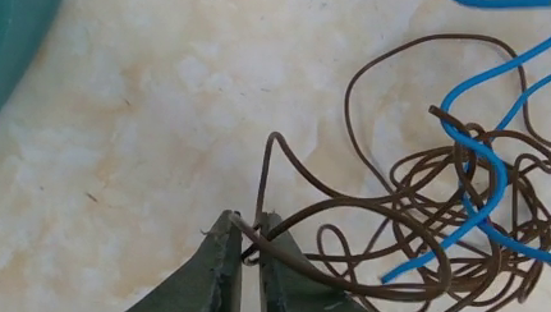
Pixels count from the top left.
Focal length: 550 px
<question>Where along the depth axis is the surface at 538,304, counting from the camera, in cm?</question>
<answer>22.4</answer>
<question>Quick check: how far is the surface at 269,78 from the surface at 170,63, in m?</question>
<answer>0.052</answer>
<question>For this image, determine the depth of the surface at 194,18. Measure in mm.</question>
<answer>259</answer>
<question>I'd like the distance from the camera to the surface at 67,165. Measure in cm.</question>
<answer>29.5</answer>
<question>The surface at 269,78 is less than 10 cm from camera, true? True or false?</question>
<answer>False</answer>
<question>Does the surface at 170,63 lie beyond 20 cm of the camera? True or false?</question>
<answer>True</answer>
